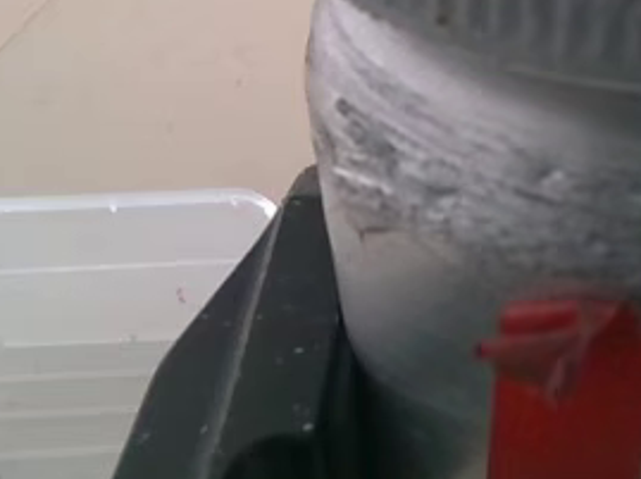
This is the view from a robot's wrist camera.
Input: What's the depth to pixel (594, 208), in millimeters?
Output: 52 millimeters, roughly.
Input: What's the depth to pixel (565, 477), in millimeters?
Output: 59 millimeters, roughly.
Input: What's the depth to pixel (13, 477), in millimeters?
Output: 254 millimeters, roughly.
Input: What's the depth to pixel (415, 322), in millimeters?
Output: 60 millimeters, roughly.
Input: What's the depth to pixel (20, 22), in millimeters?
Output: 461 millimeters, roughly.
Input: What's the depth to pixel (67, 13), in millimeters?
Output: 464 millimeters, roughly.
